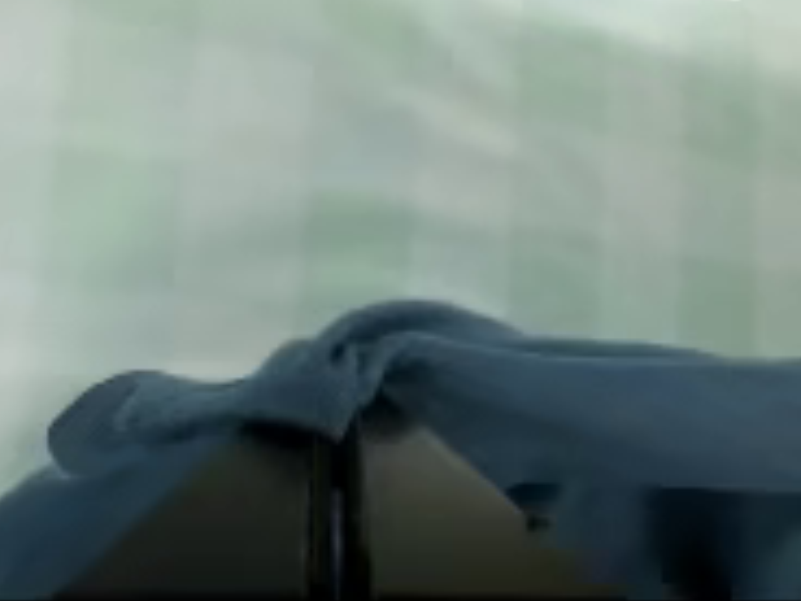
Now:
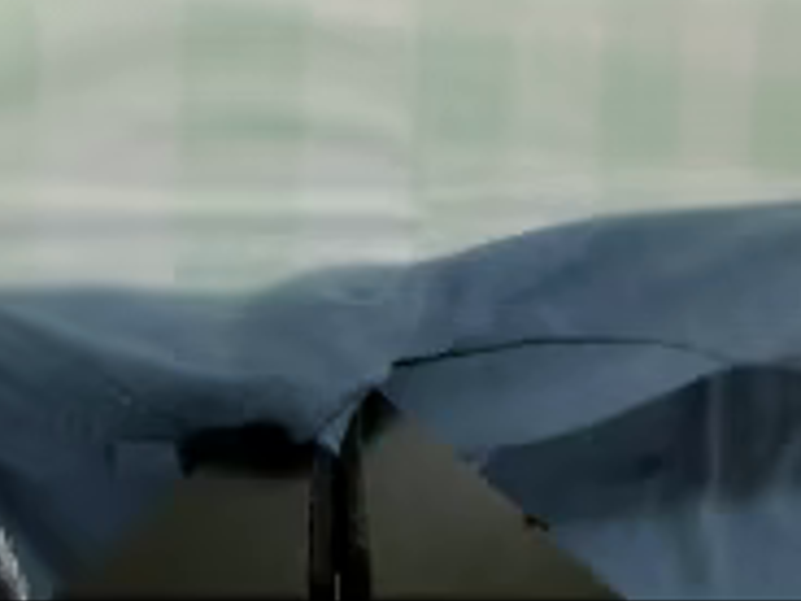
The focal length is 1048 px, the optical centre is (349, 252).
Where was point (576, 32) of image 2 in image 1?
[663, 240]
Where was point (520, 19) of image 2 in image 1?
[611, 226]
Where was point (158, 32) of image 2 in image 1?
[286, 224]
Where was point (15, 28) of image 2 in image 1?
[162, 214]
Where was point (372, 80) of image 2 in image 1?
[475, 276]
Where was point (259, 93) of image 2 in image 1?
[373, 283]
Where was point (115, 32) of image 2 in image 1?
[248, 222]
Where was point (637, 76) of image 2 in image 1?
[721, 283]
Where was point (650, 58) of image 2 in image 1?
[733, 267]
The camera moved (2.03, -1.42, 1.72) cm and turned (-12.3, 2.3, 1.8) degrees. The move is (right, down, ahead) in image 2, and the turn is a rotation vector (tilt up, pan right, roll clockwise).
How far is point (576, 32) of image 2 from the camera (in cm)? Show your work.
Match in image 1: (663, 240)
Lens distortion: small
Corrected for the turn = (663, 240) rotated by (12.3, -2.3, -1.8) degrees = (621, 3)
Parallax in x = 621 - 576 = 45 px
Pixels from centre = 621 - 349 = 272 px
Depth = (focal length · move right - pixels from centre · move ahead) / parallax = (1048 · 2.03 - 272 · 1.72) / 45 = (2127.44 - 467.84) / 45 = 1659.6 / 45 = 36.9 cm
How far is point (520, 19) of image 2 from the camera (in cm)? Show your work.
Match in image 1: (611, 226)
Lens distortion: small
Corrected for the turn = (611, 226) rotated by (12.3, -2.3, -1.8) degrees = (569, -10)
Parallax in x = 569 - 520 = 49 px
Pixels from centre = 569 - 349 = 220 px
Depth = (focal length · move right - pixels from centre · move ahead) / parallax = (1048 · 2.03 - 220 · 1.72) / 49 = (2127.44 - 378.4) / 49 = 1749.04 / 49 = 35.7 cm
